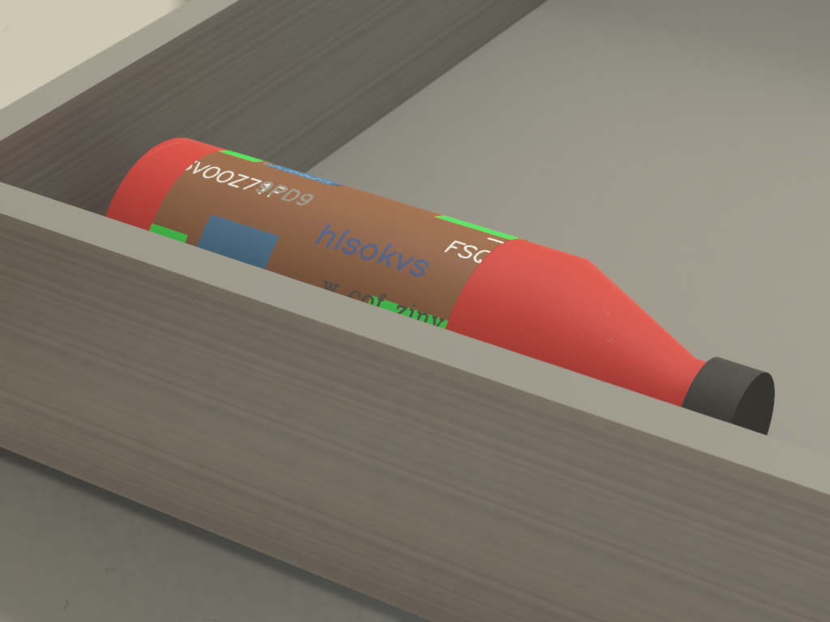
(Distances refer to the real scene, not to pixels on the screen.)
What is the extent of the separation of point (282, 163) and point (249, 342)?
0.189 m

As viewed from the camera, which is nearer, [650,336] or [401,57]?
[650,336]

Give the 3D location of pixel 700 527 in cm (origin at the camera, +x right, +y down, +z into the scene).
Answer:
(6.0, 4.6, 45.7)

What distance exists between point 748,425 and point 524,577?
2.87 inches

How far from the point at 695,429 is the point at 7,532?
192 mm

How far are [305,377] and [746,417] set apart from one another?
0.355 ft

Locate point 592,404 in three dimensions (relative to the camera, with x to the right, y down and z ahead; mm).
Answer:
(38, 20, 462)

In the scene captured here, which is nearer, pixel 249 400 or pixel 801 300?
pixel 249 400

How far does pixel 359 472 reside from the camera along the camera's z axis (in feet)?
1.663

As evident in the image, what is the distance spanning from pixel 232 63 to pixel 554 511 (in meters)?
0.224

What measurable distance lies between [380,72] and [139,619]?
0.856ft

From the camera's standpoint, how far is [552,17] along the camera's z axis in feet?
2.634

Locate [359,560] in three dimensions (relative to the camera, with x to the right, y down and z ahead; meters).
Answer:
(-0.013, 0.060, 0.521)

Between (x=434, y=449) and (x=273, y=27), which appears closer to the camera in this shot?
(x=434, y=449)

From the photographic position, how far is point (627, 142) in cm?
71.8

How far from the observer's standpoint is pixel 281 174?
0.582 metres

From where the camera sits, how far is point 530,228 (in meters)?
0.670

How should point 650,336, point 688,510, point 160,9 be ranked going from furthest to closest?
1. point 160,9
2. point 650,336
3. point 688,510

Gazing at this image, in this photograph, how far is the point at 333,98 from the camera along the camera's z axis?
27.71 inches

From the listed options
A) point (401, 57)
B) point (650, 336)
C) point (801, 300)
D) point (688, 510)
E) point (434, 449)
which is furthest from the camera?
point (401, 57)

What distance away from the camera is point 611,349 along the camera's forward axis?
0.528 metres

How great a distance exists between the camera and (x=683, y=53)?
2.545ft

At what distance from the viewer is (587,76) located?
76.0 cm
